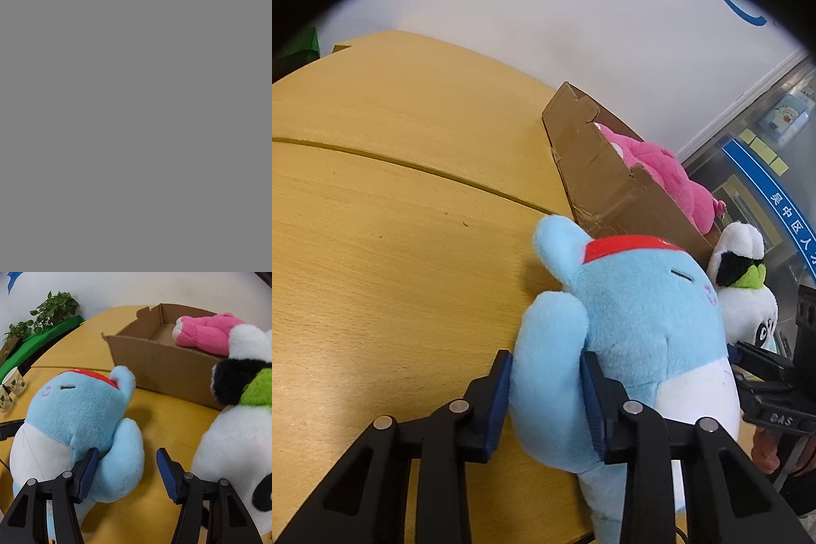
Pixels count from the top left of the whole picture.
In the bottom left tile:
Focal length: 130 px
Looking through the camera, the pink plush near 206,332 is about 8 inches away.
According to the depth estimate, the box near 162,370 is 6 inches from the camera.
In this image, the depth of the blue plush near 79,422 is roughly 4 inches.
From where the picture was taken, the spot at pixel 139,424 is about 7 inches away.
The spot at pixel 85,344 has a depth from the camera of 14 inches.
